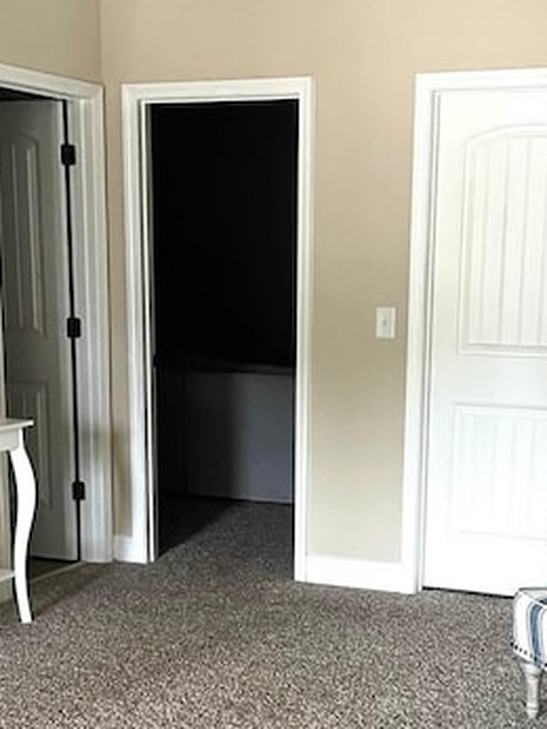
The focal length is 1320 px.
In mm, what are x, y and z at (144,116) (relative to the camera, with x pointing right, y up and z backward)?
(-555, 1049, -5903)

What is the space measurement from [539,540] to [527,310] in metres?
0.93

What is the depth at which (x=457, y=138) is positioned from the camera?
5.35 metres

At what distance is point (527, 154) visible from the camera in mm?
5250

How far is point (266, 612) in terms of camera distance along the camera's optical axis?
5154 mm

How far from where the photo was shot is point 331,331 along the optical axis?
5.58 metres

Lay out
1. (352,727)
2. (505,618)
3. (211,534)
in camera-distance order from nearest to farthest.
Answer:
(352,727)
(505,618)
(211,534)

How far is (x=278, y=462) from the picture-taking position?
737 centimetres

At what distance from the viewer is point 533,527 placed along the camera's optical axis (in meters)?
5.33

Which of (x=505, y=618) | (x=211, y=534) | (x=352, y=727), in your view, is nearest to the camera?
(x=352, y=727)

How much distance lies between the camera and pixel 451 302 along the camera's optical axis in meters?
5.39

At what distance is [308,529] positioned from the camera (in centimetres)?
567

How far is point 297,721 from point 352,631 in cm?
101

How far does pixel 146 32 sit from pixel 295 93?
28.9 inches

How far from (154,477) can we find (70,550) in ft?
1.71

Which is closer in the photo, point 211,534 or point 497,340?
point 497,340

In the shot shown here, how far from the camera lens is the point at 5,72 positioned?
5331 millimetres

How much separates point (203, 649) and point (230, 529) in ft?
6.65

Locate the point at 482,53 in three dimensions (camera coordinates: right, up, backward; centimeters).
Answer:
(81, 118, -527)

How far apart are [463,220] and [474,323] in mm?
407

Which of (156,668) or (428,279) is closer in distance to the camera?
(156,668)

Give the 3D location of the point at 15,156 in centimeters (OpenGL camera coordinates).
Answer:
(-112, 89, -595)

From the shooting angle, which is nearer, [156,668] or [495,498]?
[156,668]
